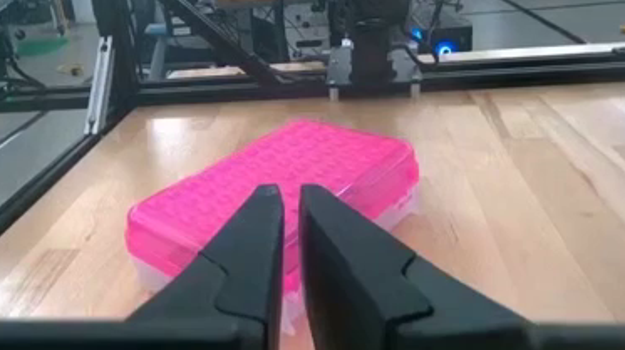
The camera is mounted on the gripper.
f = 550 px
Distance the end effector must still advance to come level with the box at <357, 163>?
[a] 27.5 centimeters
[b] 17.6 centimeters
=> [a] 27.5 centimeters
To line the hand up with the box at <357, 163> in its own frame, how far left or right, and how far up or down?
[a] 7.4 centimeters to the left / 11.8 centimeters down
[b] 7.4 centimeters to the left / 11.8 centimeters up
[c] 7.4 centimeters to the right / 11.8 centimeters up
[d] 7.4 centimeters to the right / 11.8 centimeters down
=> [d] 7.4 centimeters to the right / 11.8 centimeters down
